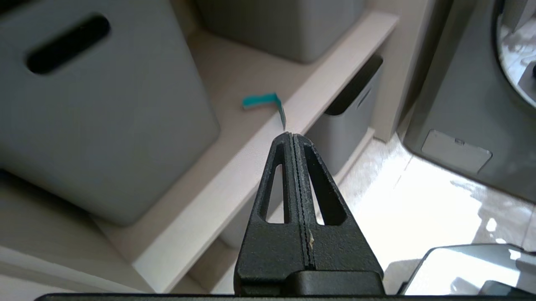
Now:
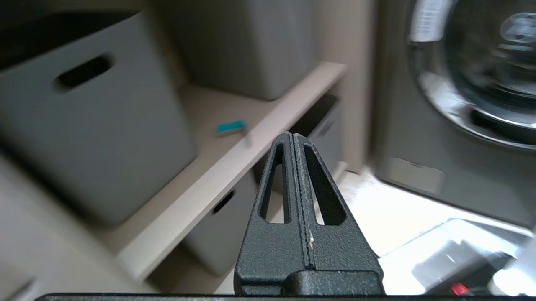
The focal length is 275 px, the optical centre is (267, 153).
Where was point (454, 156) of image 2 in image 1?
[512, 138]
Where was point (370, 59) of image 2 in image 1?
[432, 11]
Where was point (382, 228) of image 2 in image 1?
[409, 206]
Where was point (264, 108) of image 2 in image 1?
[299, 73]
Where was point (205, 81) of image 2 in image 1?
[223, 31]
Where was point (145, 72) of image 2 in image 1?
[160, 37]
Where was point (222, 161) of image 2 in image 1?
[251, 143]
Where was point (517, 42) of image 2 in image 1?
out of view
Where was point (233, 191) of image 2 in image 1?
hidden
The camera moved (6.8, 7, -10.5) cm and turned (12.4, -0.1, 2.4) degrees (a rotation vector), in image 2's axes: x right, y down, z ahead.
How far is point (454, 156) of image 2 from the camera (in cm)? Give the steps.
Same point in image 1: (512, 138)
Lens distortion: small
Without the rotation = (512, 138) rotated by (-12.4, 0.1, -2.4) degrees = (515, 187)
Disparity in x = 515 - 454 = 61 px
Pixels from centre = 515 - 267 = 248 px
Depth = (focal length * move right - pixels from centre * move ahead) / disparity = (275 * 6.8 - 248 * (-10.5)) / 61 = (1870 - (-2604)) / 61 = 4474 / 61 = 73.3 cm
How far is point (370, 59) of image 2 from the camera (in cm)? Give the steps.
Same point in image 1: (432, 11)
Lens distortion: small
Without the rotation = (432, 11) rotated by (-12.4, 0.1, -2.4) degrees = (415, 74)
Disparity in x = 415 - 370 = 45 px
Pixels from centre = 415 - 267 = 148 px
Depth = (focal length * move right - pixels from centre * move ahead) / disparity = (275 * 6.8 - 148 * (-10.5)) / 45 = (1870 - (-1554)) / 45 = 3424 / 45 = 76.1 cm
